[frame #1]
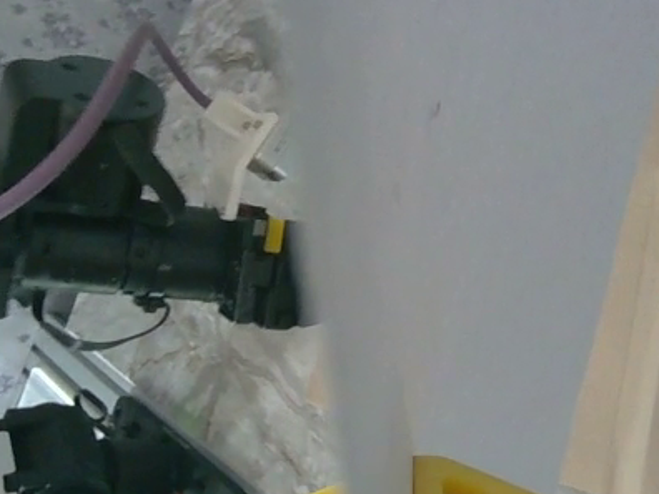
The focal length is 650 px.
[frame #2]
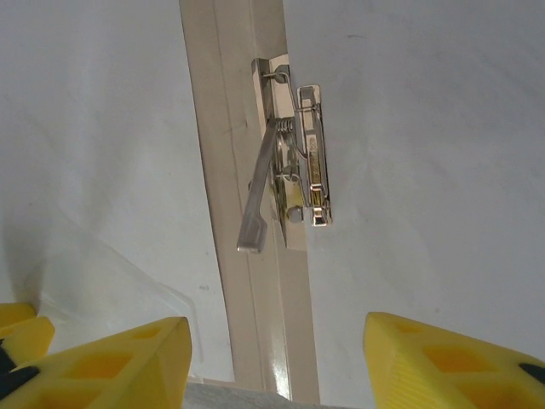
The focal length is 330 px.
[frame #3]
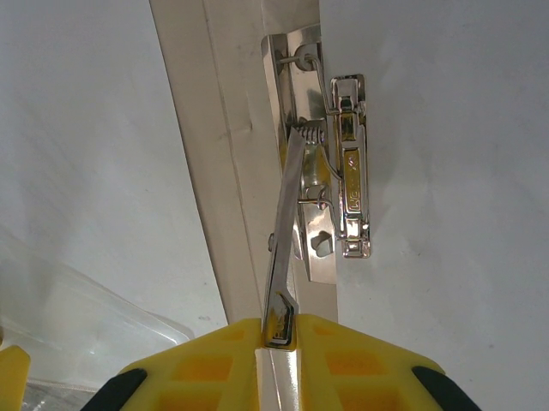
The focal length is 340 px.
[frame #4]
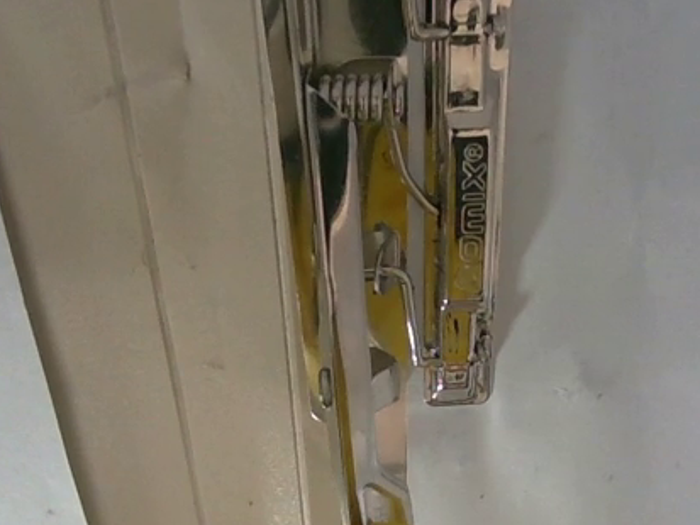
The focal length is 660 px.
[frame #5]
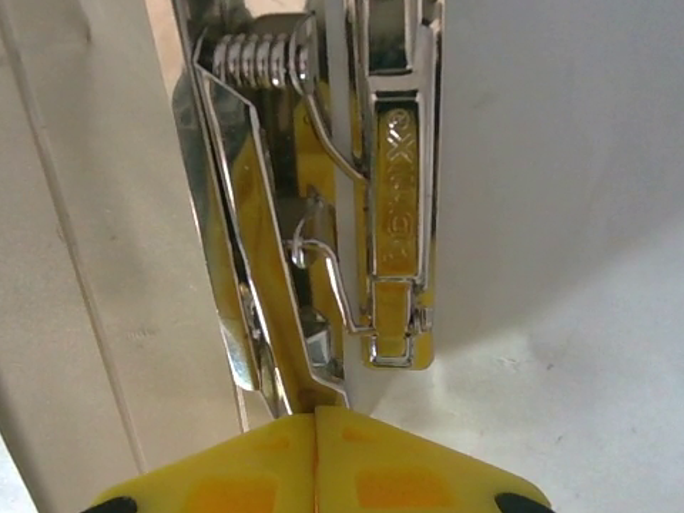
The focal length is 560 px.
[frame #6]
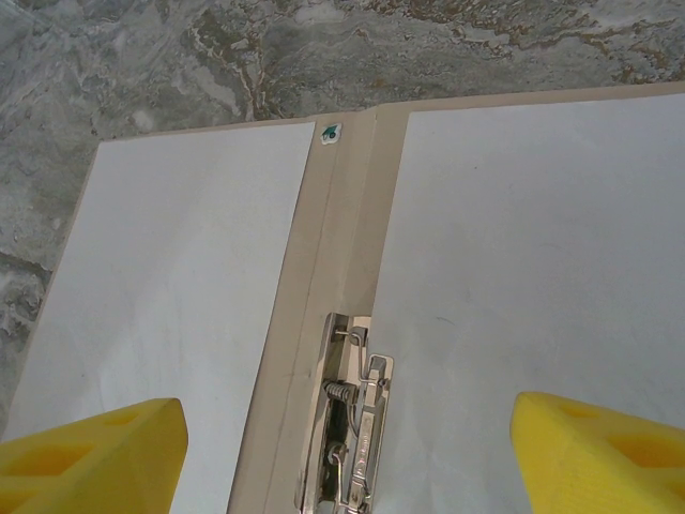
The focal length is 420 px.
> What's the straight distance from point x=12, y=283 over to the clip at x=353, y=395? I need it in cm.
33.1 centimeters
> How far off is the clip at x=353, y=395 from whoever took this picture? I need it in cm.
18.1 centimeters
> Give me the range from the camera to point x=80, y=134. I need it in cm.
35.9 centimeters
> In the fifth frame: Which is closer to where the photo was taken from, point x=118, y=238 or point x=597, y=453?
point x=118, y=238
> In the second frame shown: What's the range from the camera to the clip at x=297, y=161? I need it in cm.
17.4 centimeters
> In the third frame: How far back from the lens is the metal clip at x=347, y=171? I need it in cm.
12.2 centimeters
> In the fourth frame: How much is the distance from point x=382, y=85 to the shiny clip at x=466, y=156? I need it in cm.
1.7 centimeters
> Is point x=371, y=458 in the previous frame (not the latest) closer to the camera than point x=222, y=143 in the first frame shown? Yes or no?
yes
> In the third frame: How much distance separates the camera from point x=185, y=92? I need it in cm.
12.7 centimeters
